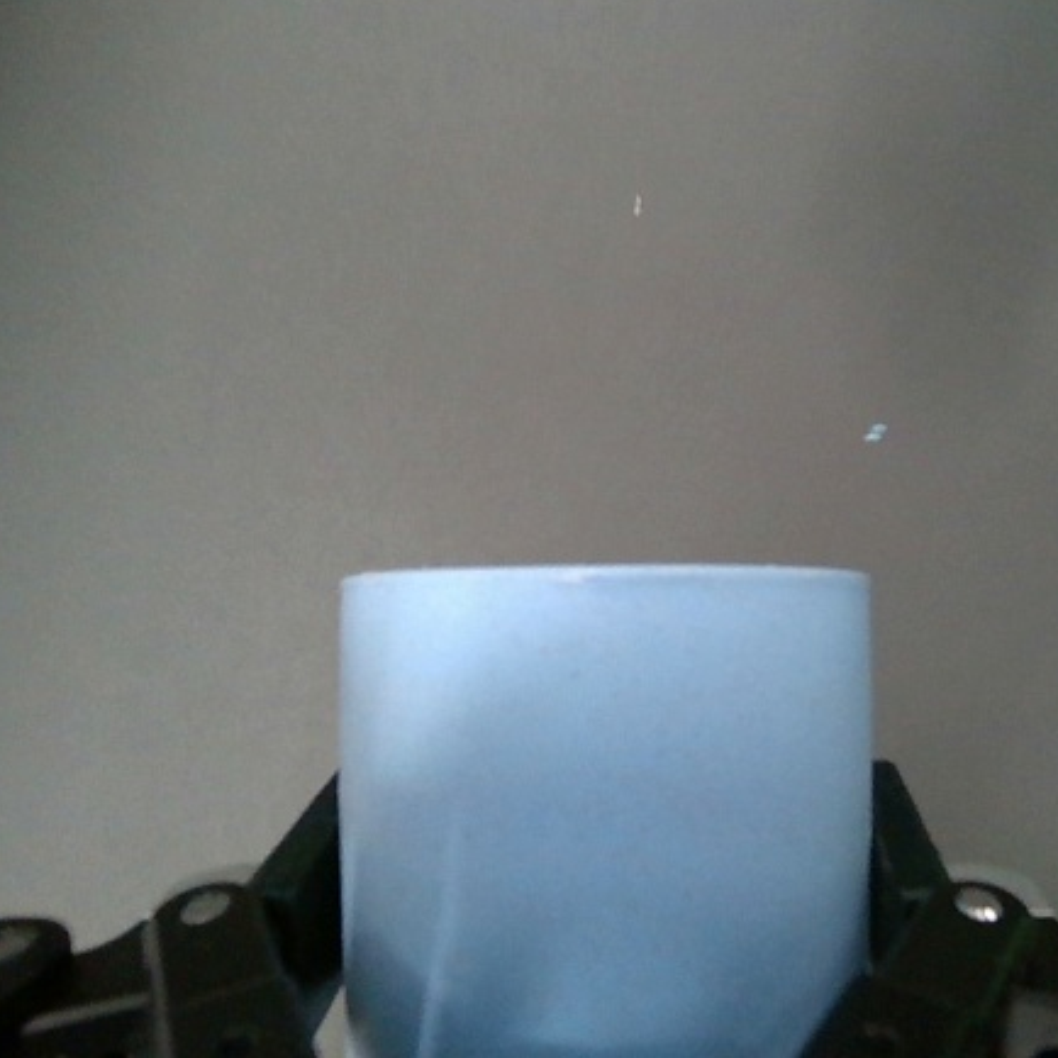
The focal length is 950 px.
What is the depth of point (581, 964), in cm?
9.8
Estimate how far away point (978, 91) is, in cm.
44.2
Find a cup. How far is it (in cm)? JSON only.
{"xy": [610, 764], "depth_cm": 9.8}
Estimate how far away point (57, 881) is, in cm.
48.7
